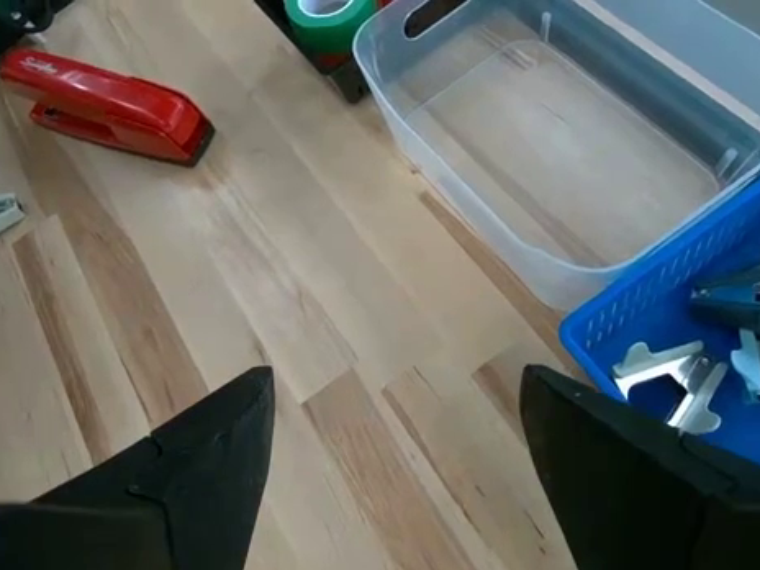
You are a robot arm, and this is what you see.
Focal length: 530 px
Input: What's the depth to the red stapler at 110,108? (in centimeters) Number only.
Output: 37.8
